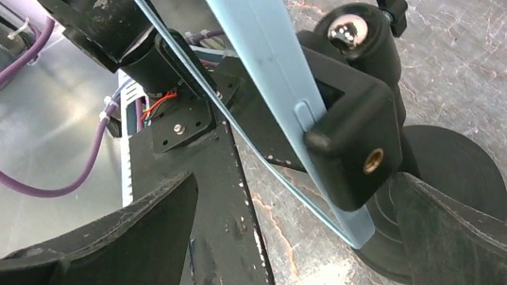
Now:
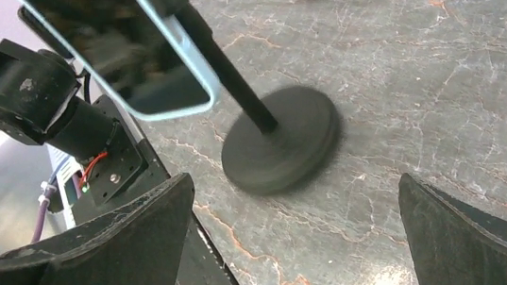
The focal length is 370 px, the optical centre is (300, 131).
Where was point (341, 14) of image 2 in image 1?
[494, 26]
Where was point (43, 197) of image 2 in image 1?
[104, 114]
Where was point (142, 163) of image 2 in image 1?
[210, 123]
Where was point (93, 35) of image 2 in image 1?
moved
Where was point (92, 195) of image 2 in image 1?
[153, 136]
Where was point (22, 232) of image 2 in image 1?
[78, 142]
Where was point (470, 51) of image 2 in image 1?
out of view
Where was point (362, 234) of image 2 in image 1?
out of view
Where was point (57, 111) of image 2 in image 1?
[135, 42]
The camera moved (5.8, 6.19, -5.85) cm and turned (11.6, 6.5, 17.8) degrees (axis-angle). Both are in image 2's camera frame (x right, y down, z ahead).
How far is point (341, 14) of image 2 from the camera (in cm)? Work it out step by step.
Same point in image 1: (494, 26)
Lens distortion: small
Without the rotation = (494, 26) rotated by (-11.6, -6.5, -17.8) degrees = (410, 63)
Shift in x = 410 - 341 = 69 px
Pixels from centre = 410 - 300 = 110 px
Depth = (focal length * move right - pixels from centre * move ahead) / shift = (370 * 5.8 - 110 * (-5.85)) / 69 = (2146 - (-643.5)) / 69 = 2789.5 / 69 = 40.4 cm
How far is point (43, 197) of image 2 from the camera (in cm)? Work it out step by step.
Same point in image 1: (104, 114)
Lens distortion: small
Without the rotation = (104, 114) rotated by (-11.6, -6.5, -17.8) degrees = (57, 264)
Shift in y = 264 - 197 = 67 px
Pixels from centre = 264 - 131 = 133 px
Depth = (focal length * move down - pixels from centre * move ahead) / shift = (370 * 6.19 - 133 * (-5.85)) / 67 = (2290.3 - (-778.05)) / 67 = 3068.35 / 67 = 45.8 cm
